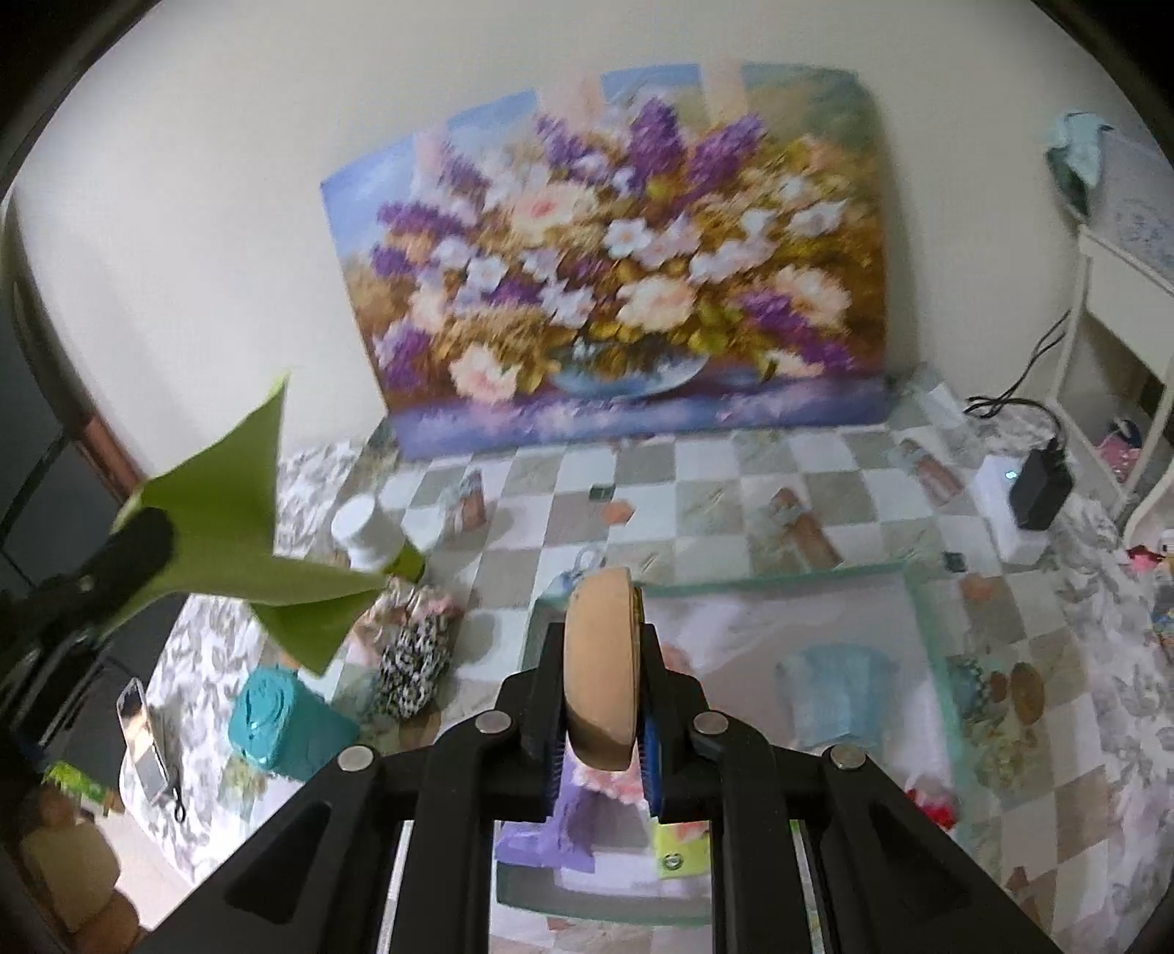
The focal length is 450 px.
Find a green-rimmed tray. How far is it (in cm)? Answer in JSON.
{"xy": [925, 616], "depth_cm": 25.5}
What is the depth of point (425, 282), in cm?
41.8
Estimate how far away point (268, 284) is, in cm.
47.8
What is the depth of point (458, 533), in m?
0.454
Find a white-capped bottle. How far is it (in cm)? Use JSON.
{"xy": [371, 532], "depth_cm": 34.5}
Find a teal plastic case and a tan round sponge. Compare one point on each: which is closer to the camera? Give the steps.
Teal plastic case: at (282, 715), depth ≈ 24.4 cm
Tan round sponge: at (599, 668), depth ≈ 8.6 cm
Comparison: 8.6 < 24.4
Answer: tan round sponge
